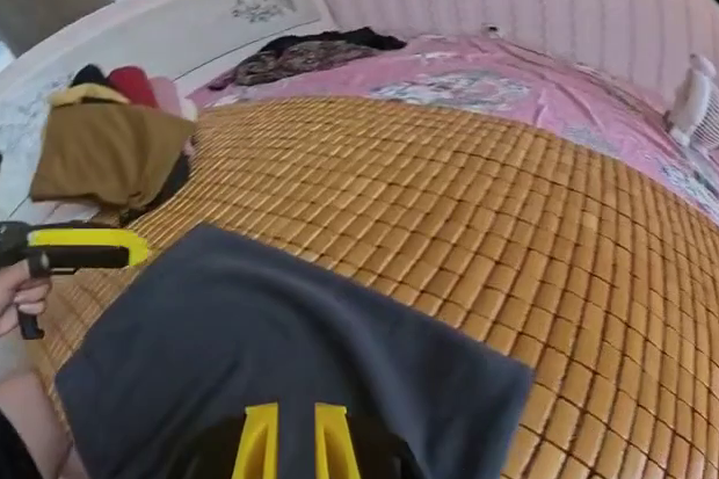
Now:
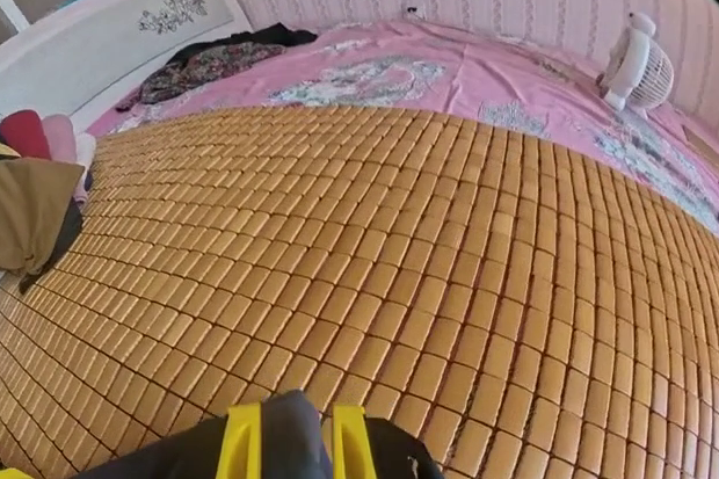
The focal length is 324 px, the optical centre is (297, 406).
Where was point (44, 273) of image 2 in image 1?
[149, 210]
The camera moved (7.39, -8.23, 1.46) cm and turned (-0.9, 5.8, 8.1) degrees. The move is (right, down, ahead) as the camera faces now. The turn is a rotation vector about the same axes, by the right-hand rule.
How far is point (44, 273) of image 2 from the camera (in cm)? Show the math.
In image 1: (149, 210)
Lens distortion: too large to triangulate
Depth by eye ≈ 45.4 cm
